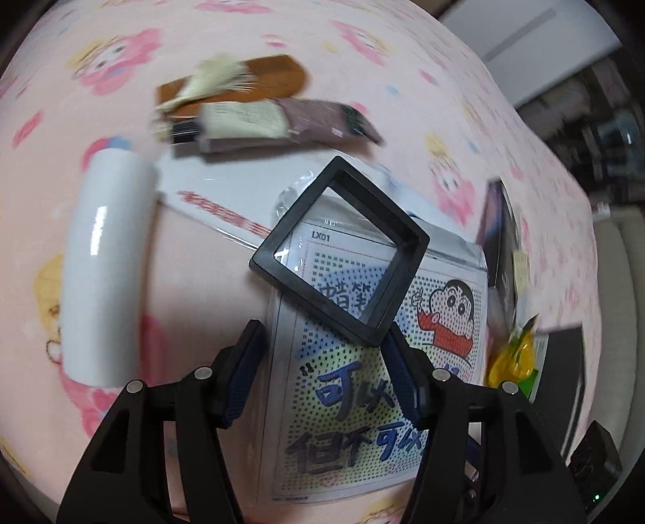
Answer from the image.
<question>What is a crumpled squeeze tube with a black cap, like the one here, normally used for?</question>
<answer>It is normally used to store and squeeze out a paste or cream.</answer>
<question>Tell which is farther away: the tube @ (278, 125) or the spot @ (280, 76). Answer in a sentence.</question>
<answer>The farther one is the spot @ (280, 76).</answer>
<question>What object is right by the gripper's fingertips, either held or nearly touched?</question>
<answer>A black rectangular frame</answer>
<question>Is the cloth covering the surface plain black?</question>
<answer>No, it is pale pink with a cartoon pattern.</answer>
